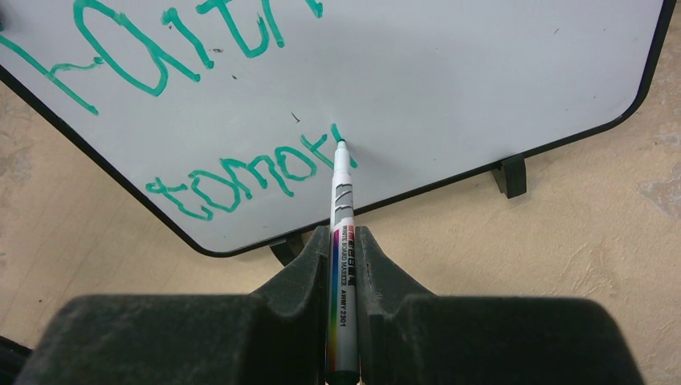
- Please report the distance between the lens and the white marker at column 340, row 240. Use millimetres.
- Depth: 124 millimetres.
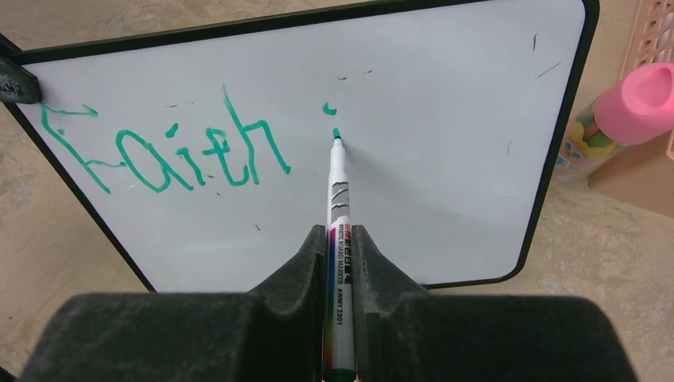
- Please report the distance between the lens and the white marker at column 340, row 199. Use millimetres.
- Depth: 156 millimetres.
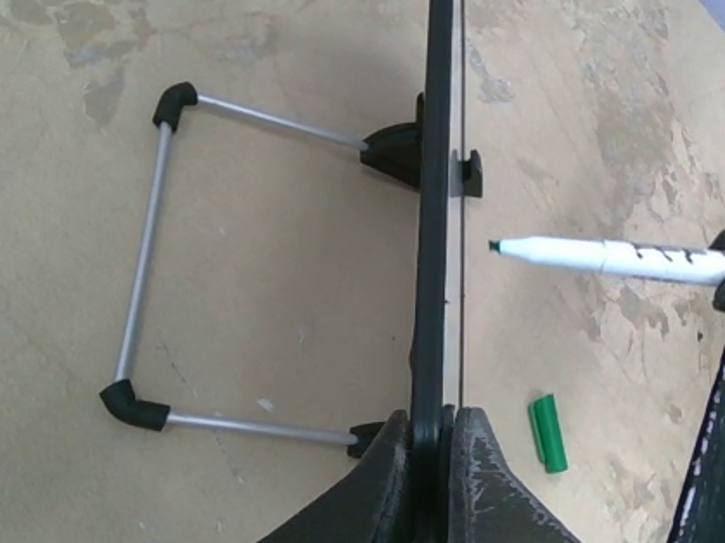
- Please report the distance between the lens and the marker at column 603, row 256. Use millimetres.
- Depth: 199 millimetres.
